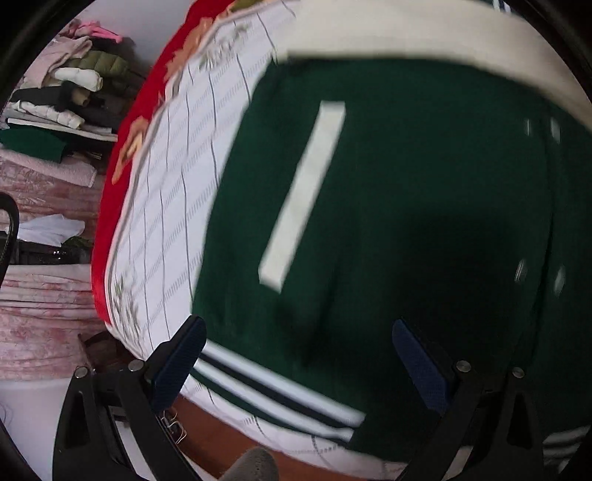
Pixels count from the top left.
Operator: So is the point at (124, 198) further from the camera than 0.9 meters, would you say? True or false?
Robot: False
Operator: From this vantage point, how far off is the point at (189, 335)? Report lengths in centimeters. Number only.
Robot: 8.8
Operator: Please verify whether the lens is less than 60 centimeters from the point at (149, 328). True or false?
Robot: True
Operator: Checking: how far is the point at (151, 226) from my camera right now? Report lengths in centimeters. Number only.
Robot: 30.7
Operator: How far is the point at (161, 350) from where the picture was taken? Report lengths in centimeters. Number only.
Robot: 7.1
